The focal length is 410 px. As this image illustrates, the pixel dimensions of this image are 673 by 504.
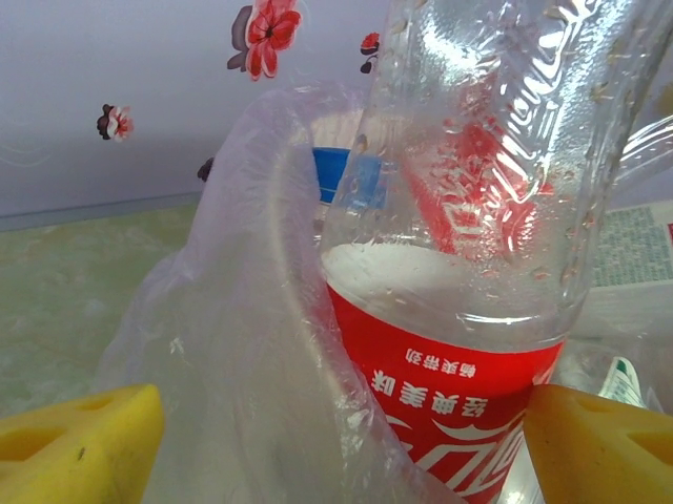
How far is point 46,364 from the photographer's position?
0.34 m

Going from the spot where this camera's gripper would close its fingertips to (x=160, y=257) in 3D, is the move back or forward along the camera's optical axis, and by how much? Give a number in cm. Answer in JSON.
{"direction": "forward", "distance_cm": 36.7}

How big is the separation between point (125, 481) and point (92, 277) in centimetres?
39.3

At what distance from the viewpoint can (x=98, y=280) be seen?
0.41 meters

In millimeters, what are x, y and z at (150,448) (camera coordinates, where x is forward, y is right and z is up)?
(88, -40, -42)

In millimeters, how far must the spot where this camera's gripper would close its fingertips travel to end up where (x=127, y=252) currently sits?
423

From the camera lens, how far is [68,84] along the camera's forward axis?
1.269 ft

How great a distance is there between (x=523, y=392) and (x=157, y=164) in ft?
1.71

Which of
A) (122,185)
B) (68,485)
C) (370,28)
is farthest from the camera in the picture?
(370,28)

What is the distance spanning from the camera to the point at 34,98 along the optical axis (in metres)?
0.38

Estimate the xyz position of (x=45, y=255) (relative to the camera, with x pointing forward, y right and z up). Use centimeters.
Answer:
(40.7, -29.0, -0.4)

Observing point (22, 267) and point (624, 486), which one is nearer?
point (624, 486)

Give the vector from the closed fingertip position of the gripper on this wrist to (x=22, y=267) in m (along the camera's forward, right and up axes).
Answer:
(0.294, -0.300, 0.015)

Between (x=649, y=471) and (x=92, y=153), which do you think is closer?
(x=649, y=471)

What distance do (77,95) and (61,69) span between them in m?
0.03

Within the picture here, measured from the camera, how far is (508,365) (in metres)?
0.08

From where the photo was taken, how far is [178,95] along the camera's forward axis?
0.46 m

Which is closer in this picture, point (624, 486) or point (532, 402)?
point (624, 486)

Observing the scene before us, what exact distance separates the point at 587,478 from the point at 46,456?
0.292ft

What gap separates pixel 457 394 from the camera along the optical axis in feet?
0.27

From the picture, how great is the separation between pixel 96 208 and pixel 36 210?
0.06m

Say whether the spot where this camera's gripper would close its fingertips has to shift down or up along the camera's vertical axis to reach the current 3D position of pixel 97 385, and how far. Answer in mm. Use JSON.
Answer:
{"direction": "down", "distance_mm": 80}

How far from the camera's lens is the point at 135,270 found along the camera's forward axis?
0.44m

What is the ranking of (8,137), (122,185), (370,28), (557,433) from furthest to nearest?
(370,28) → (122,185) → (8,137) → (557,433)

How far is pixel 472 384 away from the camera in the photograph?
81 millimetres

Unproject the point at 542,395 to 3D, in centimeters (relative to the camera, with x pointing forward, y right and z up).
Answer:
(8.9, 4.5, -3.1)

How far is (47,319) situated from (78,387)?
7.4 centimetres
